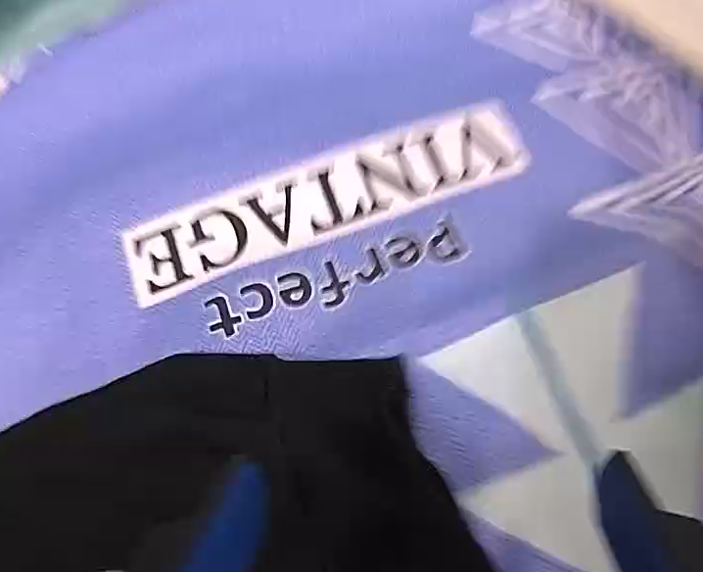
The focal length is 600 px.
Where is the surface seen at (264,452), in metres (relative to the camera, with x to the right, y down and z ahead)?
(-0.030, 0.055, 0.197)

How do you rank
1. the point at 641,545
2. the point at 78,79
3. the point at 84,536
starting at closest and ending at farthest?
the point at 641,545 < the point at 84,536 < the point at 78,79

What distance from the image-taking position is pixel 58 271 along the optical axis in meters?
0.254

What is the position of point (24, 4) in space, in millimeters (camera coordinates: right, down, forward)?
(-239, -199, 351)

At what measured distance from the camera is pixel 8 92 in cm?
32.4

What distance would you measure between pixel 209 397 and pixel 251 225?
0.076m

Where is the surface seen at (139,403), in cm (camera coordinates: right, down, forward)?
(-8.1, 4.3, 21.6)

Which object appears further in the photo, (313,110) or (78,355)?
(313,110)

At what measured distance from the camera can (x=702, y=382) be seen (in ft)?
0.612

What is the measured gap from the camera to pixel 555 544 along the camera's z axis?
168mm

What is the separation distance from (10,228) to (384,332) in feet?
0.656

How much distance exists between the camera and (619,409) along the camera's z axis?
0.620ft

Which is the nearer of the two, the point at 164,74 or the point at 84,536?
the point at 84,536

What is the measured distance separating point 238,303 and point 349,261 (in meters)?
0.047

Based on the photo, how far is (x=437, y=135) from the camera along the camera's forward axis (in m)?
0.262

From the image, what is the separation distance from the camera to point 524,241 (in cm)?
23.3

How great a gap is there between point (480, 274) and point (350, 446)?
8.3 centimetres

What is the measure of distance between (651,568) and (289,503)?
130 millimetres

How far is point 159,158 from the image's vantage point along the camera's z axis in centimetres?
27.6

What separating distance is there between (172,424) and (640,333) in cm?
17.4

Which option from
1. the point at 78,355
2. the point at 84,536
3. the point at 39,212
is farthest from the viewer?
the point at 39,212

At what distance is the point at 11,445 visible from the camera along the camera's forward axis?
0.213 meters
